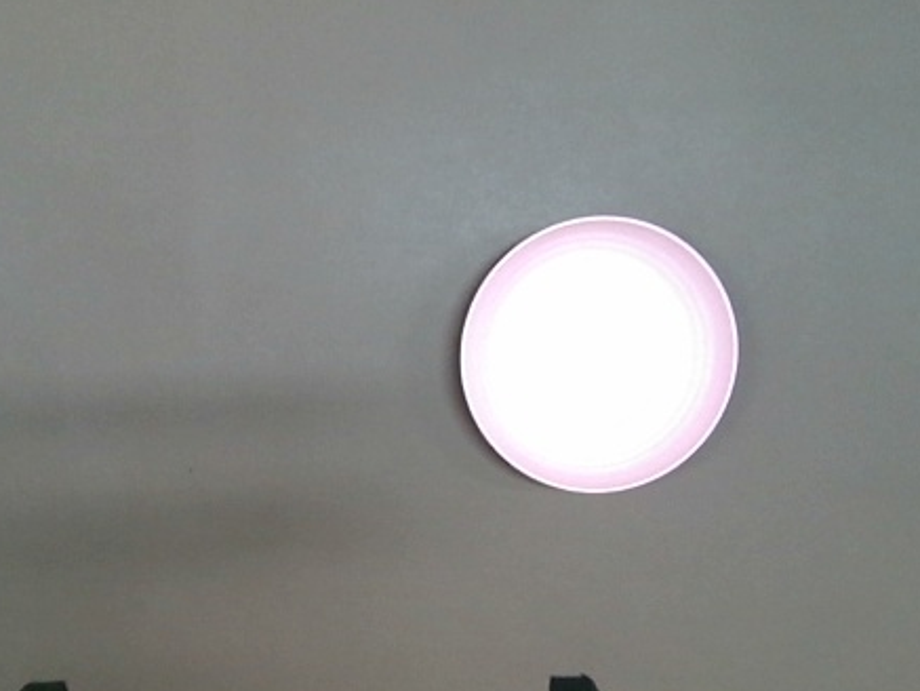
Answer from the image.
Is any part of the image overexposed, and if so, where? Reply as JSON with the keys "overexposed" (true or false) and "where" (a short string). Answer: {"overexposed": true, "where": "the middle of the round dish"}
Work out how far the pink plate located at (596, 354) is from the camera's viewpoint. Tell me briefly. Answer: Somewhere near 59.2 cm.
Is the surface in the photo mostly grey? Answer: Yes, the surface is mostly grey.
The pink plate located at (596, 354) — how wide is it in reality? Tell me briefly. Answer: About 19.9 cm across.
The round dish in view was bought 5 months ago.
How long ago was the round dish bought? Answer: 5 months ago
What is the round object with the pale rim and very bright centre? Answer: A plate or shallow bowl
